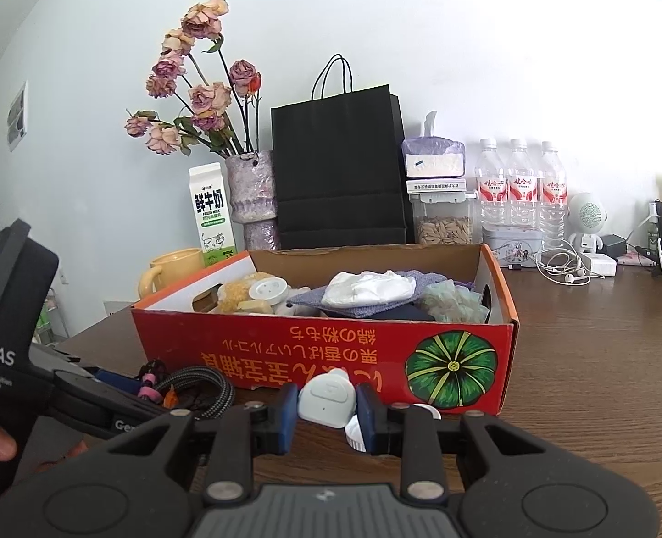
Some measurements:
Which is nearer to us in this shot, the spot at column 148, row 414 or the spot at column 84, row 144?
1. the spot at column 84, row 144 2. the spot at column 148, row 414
2
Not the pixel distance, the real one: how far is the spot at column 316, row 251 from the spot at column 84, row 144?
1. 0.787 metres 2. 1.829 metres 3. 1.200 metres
3
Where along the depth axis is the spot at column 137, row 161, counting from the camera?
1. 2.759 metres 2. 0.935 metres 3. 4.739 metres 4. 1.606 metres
2
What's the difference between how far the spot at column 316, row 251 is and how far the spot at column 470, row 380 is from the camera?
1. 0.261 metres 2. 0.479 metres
1
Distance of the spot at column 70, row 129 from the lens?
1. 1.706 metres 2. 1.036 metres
2
